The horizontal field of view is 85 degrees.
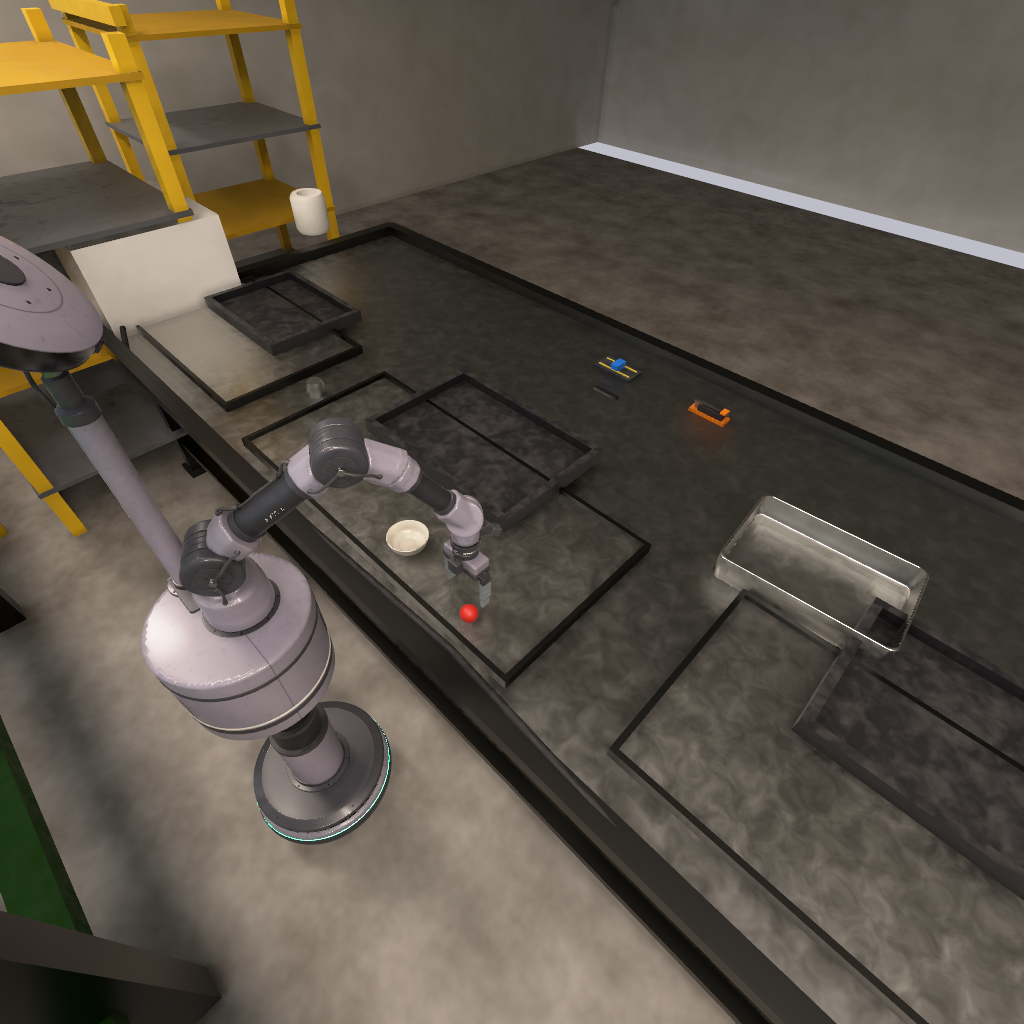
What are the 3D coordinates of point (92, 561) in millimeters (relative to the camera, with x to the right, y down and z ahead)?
(-2008, 237, 2676)

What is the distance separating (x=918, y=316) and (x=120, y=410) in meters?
5.79

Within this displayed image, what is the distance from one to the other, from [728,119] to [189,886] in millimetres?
8632

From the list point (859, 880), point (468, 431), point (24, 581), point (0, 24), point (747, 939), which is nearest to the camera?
point (747, 939)

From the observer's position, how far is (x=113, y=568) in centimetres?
265.0

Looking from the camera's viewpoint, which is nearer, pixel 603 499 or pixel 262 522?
pixel 262 522

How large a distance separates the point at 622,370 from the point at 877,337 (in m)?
3.20

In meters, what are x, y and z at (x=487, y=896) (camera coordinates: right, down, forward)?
(-0.079, 1.232, 1.791)

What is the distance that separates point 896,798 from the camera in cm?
117.9

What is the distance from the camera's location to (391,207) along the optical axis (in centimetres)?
607.4

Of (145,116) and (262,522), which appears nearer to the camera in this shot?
(262,522)

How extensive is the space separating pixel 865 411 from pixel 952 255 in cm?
332.1

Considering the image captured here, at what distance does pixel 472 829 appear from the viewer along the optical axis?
1923mm

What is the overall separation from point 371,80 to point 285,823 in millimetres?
6389

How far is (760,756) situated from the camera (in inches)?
49.65

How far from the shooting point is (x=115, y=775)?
2.02 metres

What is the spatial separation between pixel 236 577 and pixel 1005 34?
7638 millimetres

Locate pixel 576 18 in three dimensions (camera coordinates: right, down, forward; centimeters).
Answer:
(78.0, -597.1, 676.4)

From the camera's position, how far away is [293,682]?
3.957ft

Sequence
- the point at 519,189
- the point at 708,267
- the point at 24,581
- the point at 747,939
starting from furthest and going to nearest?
the point at 519,189 → the point at 708,267 → the point at 24,581 → the point at 747,939

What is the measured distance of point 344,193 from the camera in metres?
5.82

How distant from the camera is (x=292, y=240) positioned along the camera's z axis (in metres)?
5.39

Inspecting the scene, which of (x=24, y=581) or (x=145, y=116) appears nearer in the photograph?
(x=145, y=116)
